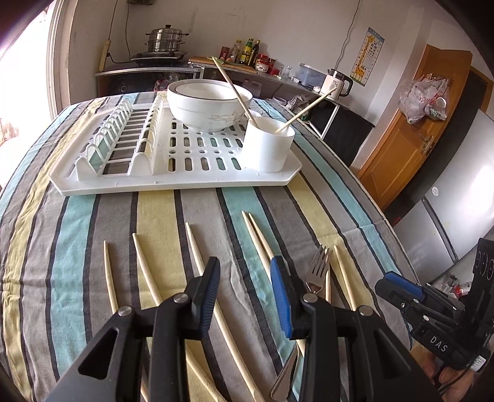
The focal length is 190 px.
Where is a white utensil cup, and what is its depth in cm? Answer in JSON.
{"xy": [265, 151], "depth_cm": 24.1}
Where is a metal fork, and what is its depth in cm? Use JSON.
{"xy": [318, 268], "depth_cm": 19.6}
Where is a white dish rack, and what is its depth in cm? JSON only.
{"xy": [129, 147], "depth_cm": 24.0}
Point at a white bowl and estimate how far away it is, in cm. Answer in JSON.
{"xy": [206, 105], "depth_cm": 24.6}
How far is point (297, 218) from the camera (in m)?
0.241
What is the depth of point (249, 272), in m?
0.175
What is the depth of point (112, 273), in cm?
13.5
